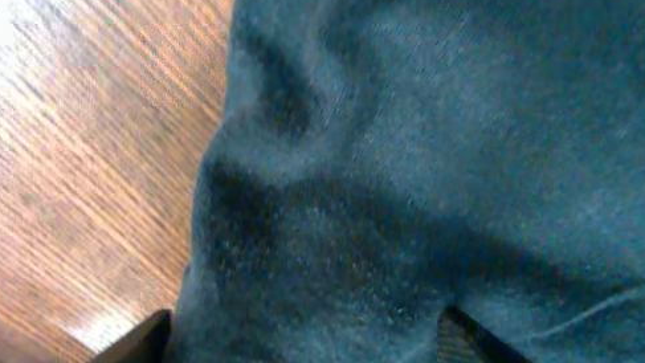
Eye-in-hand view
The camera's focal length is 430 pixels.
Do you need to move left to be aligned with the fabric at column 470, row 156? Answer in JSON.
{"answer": false}
